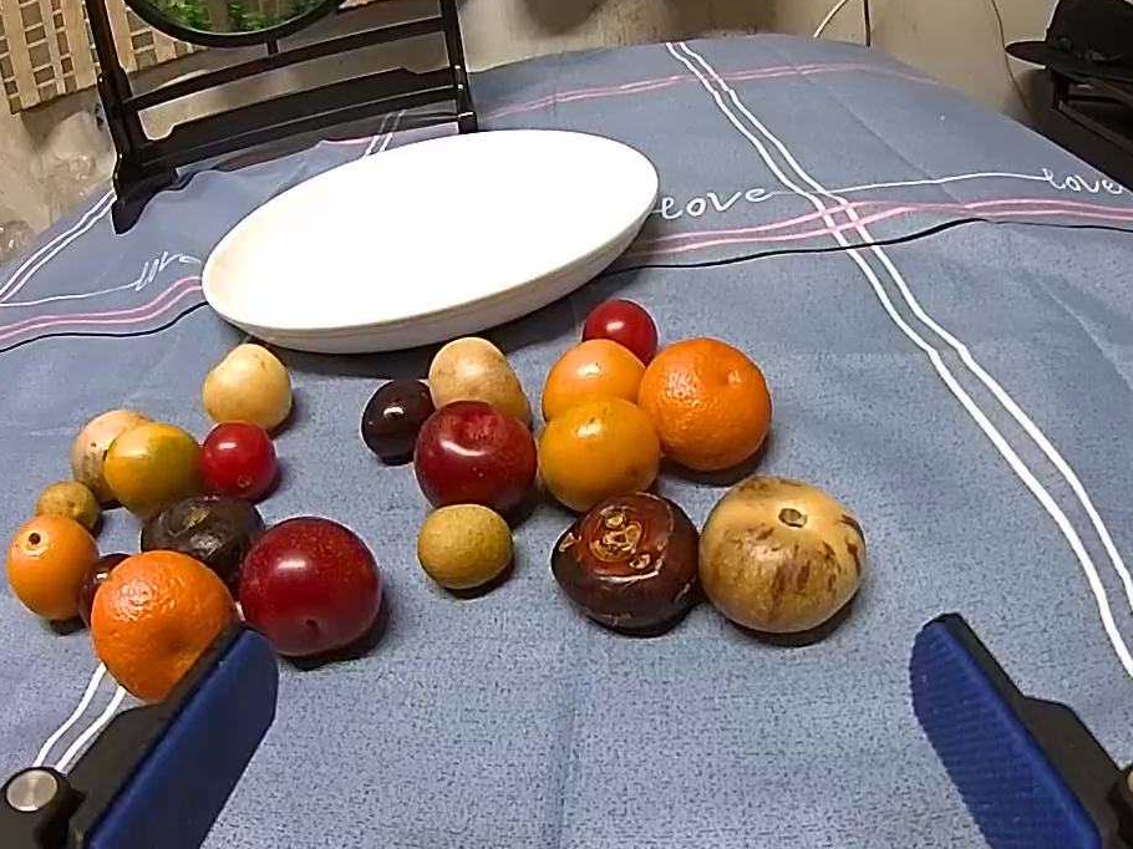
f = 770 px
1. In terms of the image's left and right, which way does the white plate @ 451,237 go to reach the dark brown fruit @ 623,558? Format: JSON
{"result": "right"}
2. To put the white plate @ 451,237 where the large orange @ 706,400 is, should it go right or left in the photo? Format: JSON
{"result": "right"}
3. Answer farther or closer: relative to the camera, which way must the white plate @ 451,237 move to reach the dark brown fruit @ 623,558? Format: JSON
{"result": "closer"}
